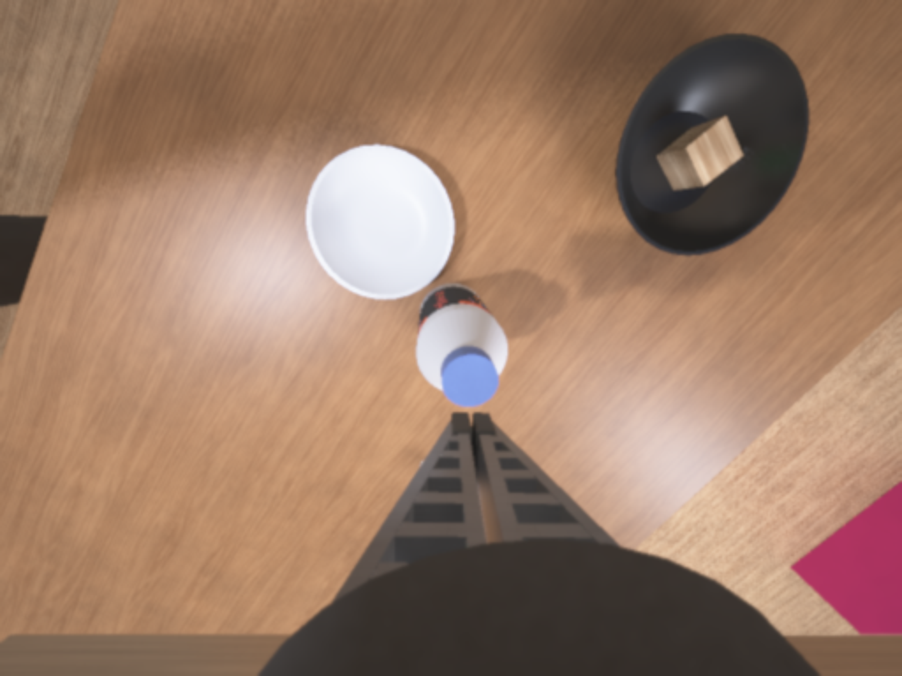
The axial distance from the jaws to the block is 14 cm.
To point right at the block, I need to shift 17 cm to the right and 14 cm up.
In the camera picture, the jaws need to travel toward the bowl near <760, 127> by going up.
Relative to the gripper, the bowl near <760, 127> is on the right.
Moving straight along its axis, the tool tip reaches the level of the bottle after 7 cm.
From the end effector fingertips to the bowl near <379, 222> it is 20 cm.
